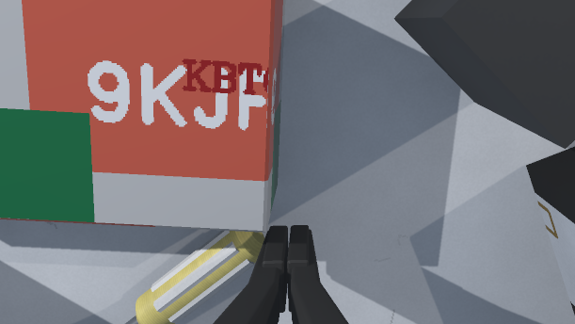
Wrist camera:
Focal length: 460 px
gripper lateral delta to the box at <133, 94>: Left by 3.3cm
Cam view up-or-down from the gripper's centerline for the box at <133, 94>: Up
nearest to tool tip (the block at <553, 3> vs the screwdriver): The screwdriver
